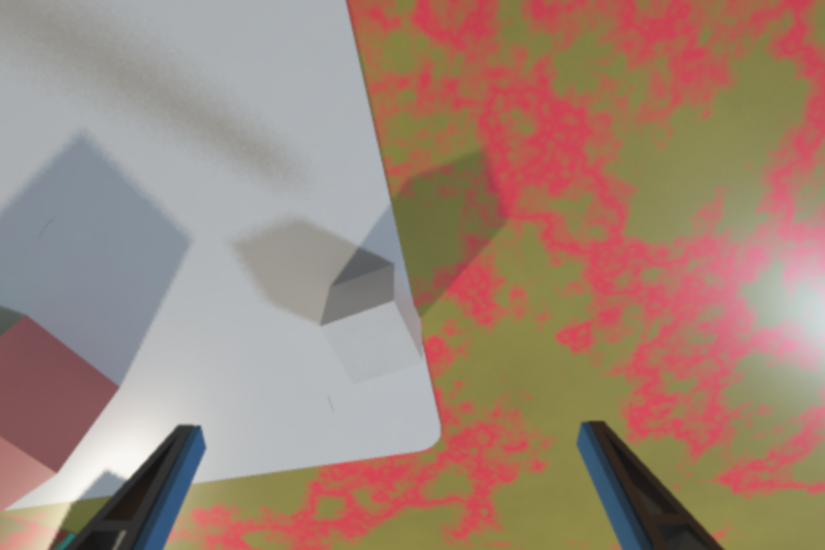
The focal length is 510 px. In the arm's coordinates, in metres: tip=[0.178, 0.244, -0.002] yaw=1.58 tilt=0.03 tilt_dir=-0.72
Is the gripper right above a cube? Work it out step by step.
Cube: pixel (372, 325)
Spot straight below the gripper: (394, 338)
Offset right in the picture ~ -0.007 m
Offset up in the picture ~ 0.005 m
Picture right, in the arm's axes = (cos(yaw), sin(yaw)) = (cos(1.58), sin(1.58)) = (-0.009, 1.000)
Picture up, in the arm's axes = (-sin(yaw), cos(yaw)) = (-1.000, -0.009)
Move = offset right * picture right + offset up * picture up = -0.007 * (-0.009, 1.000) + 0.005 * (-1.000, -0.009) = (-0.005, -0.007) m
Goal = tip + move = (0.178, 0.244) + (-0.005, -0.007) = (0.173, 0.237) m
Length of the move = sqrt((-0.005)**2 + (-0.007)**2) = 0.009 m
Lined up (within 0.02 m)? 0.009 < 0.02, so yes
